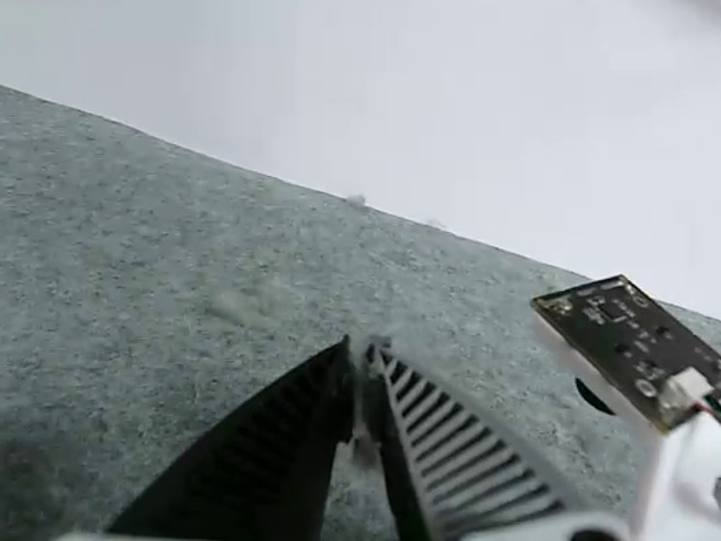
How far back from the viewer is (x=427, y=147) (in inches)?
20.33

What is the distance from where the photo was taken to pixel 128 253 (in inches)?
16.30

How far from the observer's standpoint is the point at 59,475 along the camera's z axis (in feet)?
0.885

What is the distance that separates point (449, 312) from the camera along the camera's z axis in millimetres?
456

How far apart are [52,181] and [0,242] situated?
3.20 inches

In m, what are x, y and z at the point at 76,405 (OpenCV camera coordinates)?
(-0.135, 0.065, 0.303)

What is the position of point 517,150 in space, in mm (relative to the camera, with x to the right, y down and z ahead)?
(129, -99, 507)

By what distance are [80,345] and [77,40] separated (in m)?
0.290

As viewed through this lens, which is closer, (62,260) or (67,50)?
(62,260)

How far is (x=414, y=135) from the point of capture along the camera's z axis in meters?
0.512

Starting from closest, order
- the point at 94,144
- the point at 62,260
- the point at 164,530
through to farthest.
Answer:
the point at 164,530 < the point at 62,260 < the point at 94,144

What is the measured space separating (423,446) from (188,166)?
46.6 centimetres

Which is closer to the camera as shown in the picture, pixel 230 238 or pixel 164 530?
pixel 164 530

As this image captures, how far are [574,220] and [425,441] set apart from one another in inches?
18.72

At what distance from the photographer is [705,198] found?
0.507 meters

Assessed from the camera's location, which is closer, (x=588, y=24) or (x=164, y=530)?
(x=164, y=530)

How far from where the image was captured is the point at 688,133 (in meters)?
0.480

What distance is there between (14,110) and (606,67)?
46.9 centimetres

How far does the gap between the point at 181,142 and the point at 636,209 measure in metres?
0.395

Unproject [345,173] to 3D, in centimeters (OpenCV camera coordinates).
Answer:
(-1.3, -8.4, 54.0)

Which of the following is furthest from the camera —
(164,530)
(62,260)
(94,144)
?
(94,144)

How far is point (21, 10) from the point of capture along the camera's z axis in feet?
1.640

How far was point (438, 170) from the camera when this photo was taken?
527 mm
